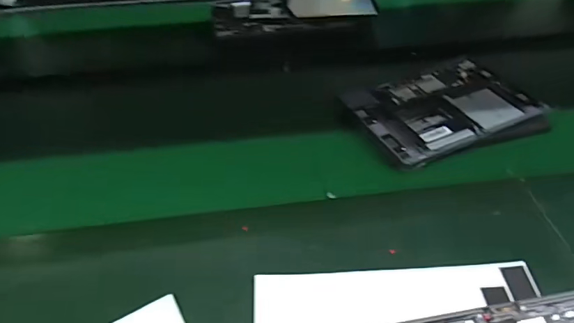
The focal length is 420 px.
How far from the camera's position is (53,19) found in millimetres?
1003

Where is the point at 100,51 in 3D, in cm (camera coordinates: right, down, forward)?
(-47.6, -28.1, 107.5)

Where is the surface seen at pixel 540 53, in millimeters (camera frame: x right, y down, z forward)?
(608, -258, 1007)

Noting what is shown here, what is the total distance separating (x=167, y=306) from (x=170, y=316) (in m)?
0.010

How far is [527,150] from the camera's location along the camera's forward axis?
1.754ft

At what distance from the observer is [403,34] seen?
1.236 m

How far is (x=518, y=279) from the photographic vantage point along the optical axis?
1.355ft

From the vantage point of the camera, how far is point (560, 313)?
32.3 centimetres

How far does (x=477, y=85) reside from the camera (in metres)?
0.632

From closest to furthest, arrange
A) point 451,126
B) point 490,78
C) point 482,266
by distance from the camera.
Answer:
point 482,266
point 451,126
point 490,78

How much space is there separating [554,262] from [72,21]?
1095 mm

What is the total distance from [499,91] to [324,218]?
0.362 meters

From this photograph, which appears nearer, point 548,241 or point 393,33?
point 548,241

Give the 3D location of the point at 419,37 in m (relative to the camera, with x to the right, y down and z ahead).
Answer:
(0.383, -0.359, 1.219)

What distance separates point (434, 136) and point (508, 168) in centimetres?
9.6

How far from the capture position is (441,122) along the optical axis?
1.876 ft

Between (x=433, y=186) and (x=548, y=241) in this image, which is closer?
(x=548, y=241)

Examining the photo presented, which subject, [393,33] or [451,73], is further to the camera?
[393,33]

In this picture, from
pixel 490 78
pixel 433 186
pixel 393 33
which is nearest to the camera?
pixel 433 186

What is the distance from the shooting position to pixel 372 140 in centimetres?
54.7

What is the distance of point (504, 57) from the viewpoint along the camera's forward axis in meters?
1.081

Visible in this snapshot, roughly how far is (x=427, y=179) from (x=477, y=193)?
5.9 centimetres

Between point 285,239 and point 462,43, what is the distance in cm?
94.9
